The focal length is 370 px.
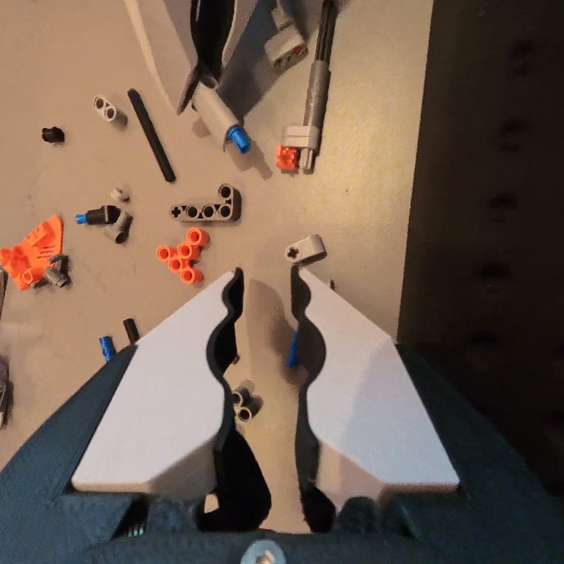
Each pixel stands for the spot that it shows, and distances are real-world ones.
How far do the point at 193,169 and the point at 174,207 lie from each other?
0.02m

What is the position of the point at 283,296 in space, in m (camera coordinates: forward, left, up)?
(0.160, 0.000, -0.007)

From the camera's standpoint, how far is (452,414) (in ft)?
0.25

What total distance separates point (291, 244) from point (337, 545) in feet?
0.40

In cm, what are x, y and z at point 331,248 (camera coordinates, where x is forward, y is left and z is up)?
(15.4, -2.0, 1.3)

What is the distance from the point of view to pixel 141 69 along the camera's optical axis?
178 mm

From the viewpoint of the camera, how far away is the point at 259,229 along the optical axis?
6.40 inches

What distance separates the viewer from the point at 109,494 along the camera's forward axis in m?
0.06

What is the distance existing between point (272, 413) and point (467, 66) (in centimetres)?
14.6

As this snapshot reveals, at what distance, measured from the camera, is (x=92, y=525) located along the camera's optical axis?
53 mm

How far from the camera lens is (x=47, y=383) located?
20.2 cm

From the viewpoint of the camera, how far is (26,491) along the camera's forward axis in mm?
57

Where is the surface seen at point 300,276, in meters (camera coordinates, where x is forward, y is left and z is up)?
(0.126, -0.006, 0.002)

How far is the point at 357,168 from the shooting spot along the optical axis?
0.15m

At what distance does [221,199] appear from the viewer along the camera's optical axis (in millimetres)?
160
